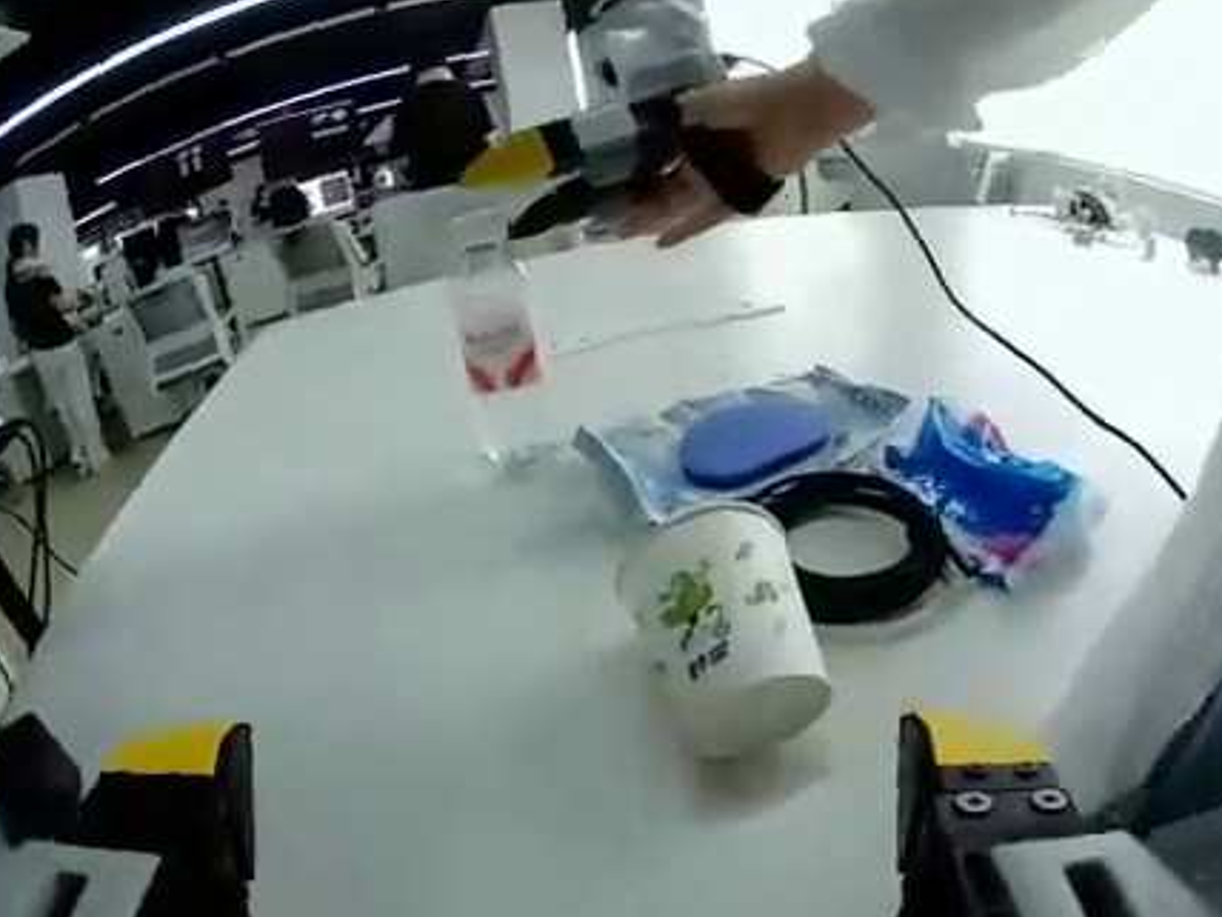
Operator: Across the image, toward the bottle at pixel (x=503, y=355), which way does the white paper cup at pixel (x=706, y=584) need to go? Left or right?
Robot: left
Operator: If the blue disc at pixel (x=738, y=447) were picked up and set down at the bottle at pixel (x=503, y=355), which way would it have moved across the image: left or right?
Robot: left
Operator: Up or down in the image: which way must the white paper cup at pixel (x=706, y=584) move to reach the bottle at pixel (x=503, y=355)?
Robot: up
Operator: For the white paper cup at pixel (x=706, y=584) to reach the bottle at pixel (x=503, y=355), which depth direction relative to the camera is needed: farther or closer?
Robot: farther
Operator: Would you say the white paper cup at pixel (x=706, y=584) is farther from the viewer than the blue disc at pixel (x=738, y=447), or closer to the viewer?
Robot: closer
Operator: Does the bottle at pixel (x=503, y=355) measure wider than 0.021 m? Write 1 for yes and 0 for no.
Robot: 1
